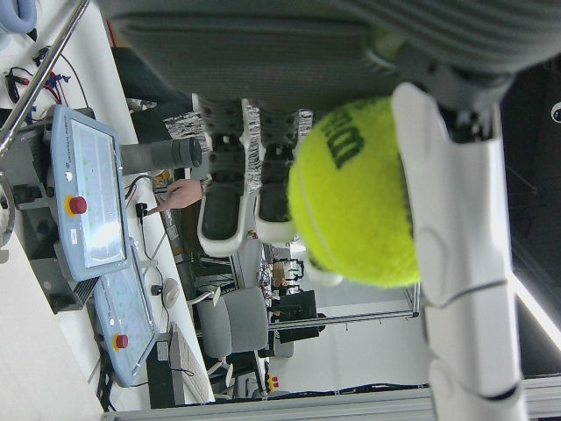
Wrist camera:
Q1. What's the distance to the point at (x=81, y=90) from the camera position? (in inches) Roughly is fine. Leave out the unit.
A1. 38

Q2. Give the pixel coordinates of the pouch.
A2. Not in the image.

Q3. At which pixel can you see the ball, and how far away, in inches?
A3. (x=351, y=192), 4 inches

